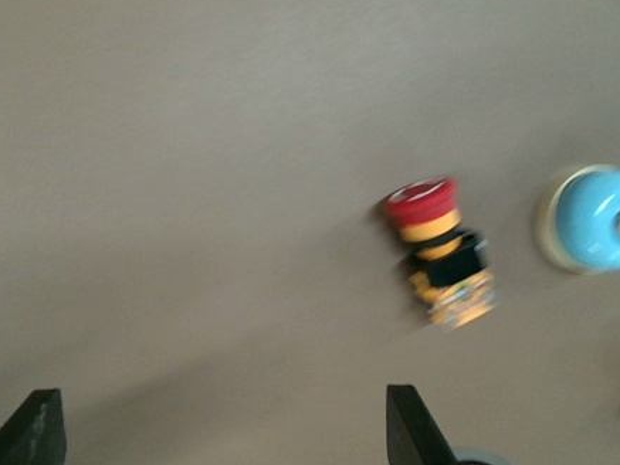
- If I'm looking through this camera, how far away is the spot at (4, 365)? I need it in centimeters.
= 27.8
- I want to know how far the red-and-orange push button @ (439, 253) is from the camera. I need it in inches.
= 12.1
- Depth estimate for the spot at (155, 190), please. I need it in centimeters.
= 28.9
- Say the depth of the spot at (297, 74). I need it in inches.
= 11.9
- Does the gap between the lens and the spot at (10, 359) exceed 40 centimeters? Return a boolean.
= False
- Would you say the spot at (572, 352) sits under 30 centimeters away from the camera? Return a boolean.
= False
